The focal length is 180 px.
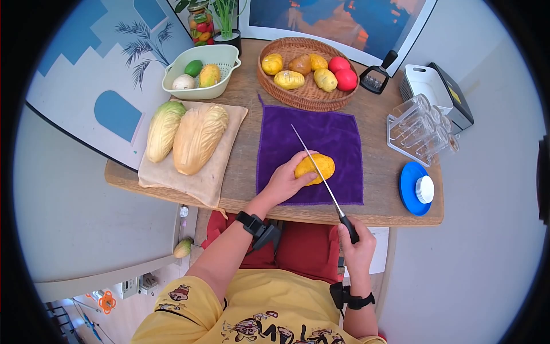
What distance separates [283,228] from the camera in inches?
21.07

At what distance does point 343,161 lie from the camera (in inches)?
17.73

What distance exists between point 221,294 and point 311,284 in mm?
218

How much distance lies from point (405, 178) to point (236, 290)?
1.834ft

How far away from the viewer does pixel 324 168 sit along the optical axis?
14.09 inches

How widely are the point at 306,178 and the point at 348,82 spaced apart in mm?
355

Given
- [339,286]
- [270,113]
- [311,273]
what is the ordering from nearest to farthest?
[339,286]
[311,273]
[270,113]

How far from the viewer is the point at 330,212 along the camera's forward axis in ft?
1.388

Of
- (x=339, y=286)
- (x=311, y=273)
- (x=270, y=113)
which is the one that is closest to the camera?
(x=339, y=286)

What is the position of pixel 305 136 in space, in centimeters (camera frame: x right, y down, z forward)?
(6.2, -11.4, 45.1)

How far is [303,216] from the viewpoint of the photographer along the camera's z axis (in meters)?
0.412

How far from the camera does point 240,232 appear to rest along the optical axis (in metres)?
0.322

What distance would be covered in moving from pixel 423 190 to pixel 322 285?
1.346ft

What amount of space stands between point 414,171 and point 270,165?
0.474m

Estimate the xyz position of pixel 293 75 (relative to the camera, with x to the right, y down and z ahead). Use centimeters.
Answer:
(3.2, -29.8, 43.7)

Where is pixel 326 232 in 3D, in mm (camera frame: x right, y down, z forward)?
(132, 154, 491)

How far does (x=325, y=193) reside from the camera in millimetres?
426

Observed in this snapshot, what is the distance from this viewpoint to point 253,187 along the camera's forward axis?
413mm

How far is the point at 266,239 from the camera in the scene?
367 millimetres

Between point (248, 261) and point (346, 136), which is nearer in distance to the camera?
point (248, 261)

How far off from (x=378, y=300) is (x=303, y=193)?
3.901ft

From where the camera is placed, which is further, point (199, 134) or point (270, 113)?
point (270, 113)

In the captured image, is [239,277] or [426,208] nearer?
[239,277]
